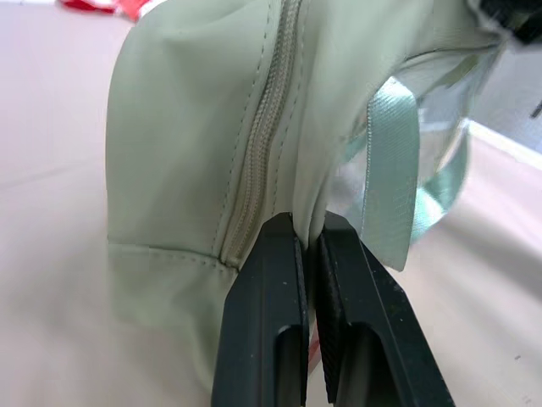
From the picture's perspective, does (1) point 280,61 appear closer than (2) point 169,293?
Yes

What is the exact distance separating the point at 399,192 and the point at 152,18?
10.4 centimetres

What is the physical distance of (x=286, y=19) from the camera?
86 mm

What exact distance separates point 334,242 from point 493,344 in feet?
0.72

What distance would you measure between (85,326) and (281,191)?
12.1 centimetres

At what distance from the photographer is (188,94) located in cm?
10.4

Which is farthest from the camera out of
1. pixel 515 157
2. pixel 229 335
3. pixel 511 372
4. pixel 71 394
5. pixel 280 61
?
pixel 515 157

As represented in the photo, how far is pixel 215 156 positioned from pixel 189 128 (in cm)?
1.2

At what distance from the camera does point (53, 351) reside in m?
0.14

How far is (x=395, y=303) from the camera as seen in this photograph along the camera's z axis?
2.46 inches

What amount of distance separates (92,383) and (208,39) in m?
0.14

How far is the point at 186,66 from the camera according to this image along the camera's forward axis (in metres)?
0.10

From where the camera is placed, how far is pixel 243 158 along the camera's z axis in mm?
101

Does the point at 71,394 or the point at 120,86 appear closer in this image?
the point at 120,86

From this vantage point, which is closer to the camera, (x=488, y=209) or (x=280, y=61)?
(x=280, y=61)

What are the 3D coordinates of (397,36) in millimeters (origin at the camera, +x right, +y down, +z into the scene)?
(32, -43, 84)

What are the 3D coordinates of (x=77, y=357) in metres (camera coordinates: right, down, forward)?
(-0.085, 0.067, 0.145)

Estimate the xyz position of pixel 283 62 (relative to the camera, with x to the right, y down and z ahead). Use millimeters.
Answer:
(3, -37, 88)

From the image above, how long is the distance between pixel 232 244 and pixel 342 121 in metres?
0.06

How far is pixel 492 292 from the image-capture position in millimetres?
263

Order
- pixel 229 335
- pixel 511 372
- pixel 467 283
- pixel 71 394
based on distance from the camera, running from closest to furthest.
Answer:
pixel 229 335 → pixel 71 394 → pixel 511 372 → pixel 467 283

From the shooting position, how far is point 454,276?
10.41 inches

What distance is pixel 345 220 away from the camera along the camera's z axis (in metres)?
0.08
